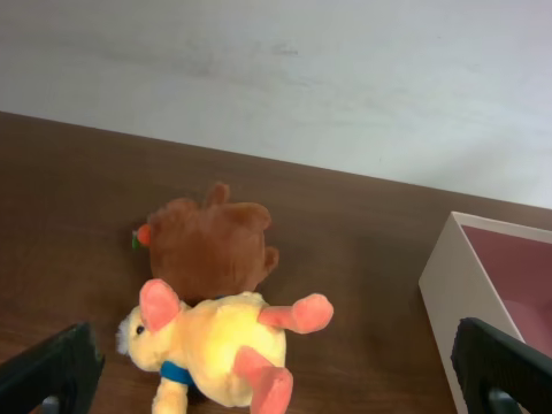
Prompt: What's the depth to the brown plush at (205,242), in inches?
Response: 11.5 inches.

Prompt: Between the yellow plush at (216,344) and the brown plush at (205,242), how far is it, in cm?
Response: 9.3 centimeters.

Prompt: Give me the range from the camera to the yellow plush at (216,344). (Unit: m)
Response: 0.219 meters.

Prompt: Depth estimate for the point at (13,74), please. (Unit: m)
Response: 0.593 meters.

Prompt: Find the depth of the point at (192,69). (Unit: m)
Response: 0.568 meters.

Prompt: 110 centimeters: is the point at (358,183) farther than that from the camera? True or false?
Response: False.

